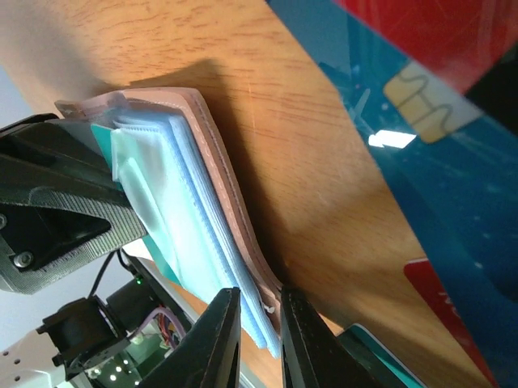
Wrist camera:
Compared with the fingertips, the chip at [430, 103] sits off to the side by 1.8 cm right.
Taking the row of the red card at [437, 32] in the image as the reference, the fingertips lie below it.
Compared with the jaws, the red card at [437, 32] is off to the right.
